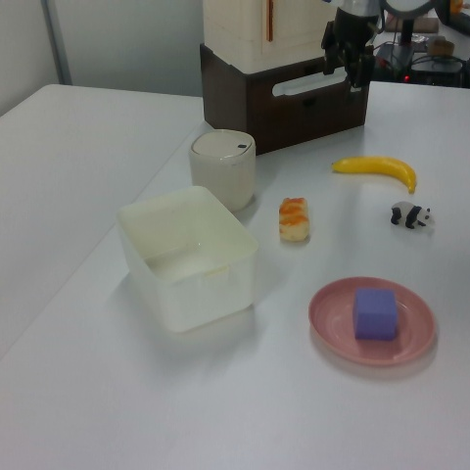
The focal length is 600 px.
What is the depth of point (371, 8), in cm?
101.9
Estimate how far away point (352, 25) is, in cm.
105.1
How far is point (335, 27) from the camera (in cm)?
108.3
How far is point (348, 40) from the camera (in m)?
1.074
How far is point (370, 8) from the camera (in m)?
1.018
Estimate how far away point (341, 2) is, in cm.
103.0
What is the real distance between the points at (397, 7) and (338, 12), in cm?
17.8
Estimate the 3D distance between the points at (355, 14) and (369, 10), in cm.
2.3
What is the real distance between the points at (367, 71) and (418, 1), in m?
0.211
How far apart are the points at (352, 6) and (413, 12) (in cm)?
14.6
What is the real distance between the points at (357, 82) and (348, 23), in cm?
10.6
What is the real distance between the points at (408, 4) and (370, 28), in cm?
17.3
